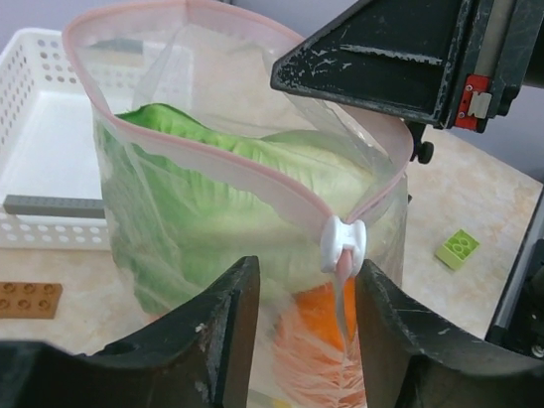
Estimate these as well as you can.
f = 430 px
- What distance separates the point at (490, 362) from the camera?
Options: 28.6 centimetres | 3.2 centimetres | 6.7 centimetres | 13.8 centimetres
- 6.7 centimetres
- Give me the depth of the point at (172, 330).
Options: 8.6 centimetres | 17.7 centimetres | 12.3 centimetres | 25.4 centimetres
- 8.6 centimetres
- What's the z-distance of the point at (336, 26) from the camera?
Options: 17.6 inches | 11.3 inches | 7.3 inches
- 7.3 inches
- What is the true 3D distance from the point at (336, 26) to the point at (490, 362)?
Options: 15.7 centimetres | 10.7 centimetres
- 15.7 centimetres
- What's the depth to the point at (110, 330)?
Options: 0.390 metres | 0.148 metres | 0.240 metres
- 0.390 metres
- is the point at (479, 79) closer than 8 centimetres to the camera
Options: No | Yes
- No
